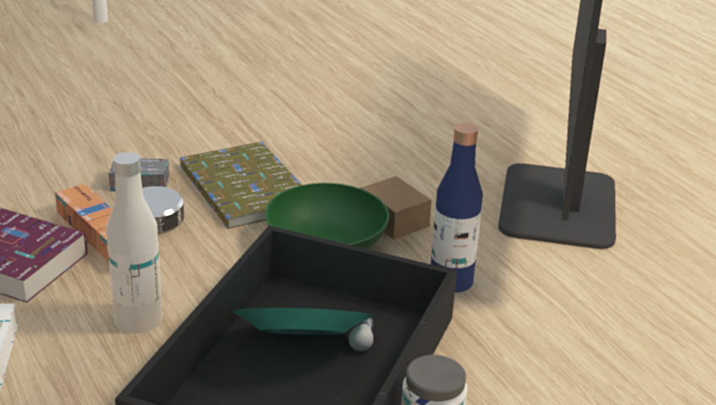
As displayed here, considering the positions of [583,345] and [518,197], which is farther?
[518,197]

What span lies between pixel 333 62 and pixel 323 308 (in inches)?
31.85

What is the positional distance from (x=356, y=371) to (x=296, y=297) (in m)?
0.168

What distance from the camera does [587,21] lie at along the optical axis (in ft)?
4.554

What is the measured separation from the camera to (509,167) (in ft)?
5.808

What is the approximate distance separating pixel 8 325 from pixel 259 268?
0.319 meters

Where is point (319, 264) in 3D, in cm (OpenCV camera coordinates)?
(-5.0, 8.1, 145.5)

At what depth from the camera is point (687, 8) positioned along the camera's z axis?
2466 millimetres

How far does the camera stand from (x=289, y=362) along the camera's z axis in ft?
4.384

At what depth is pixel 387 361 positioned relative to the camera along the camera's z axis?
1345mm

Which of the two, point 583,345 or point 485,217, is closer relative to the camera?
point 583,345

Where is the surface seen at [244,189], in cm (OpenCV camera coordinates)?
(-17.0, -2.0, 166.3)

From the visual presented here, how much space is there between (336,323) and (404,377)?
0.105 meters

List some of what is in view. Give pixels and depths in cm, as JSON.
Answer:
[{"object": "bottle", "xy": [458, 210], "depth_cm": 141.6}, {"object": "book", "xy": [238, 180], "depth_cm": 168.4}]

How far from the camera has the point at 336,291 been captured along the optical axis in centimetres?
146.6

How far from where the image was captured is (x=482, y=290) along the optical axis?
1.488 meters

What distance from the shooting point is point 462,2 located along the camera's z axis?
8.028ft

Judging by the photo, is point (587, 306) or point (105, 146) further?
point (105, 146)
